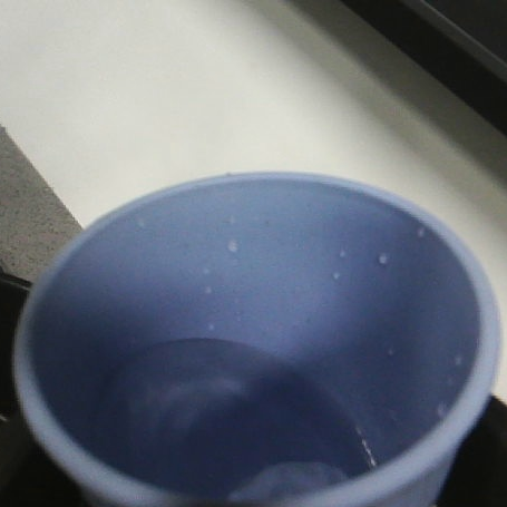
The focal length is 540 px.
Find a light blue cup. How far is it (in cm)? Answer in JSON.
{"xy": [261, 279], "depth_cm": 13.3}
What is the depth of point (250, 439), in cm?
13.8
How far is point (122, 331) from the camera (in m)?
0.118
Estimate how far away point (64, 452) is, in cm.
7.4
